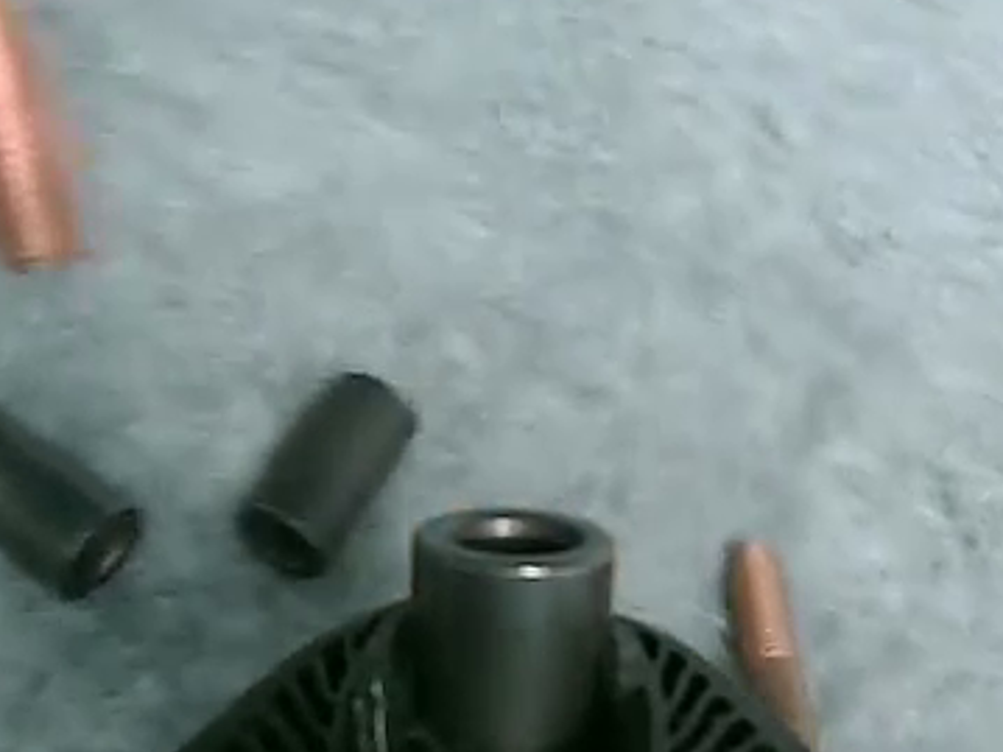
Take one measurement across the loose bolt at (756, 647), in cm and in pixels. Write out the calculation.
Real size: about 1.2 cm
Edge pixels: (729, 654), (798, 638)
Apparent size = sqrt((798 - 729)^2 + (654 - 638)^2) = 71 px
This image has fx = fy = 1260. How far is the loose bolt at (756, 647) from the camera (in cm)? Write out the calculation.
Depth = focal length * real size / apparent size = 1260 * 1.2 / 71 = 21.3 cm
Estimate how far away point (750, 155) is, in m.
0.306
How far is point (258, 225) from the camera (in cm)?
25.3
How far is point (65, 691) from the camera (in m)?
0.188
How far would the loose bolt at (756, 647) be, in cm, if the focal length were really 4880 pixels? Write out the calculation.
Depth = focal length * real size / apparent size = 4880 * 1.2 / 71 = 82.5 cm
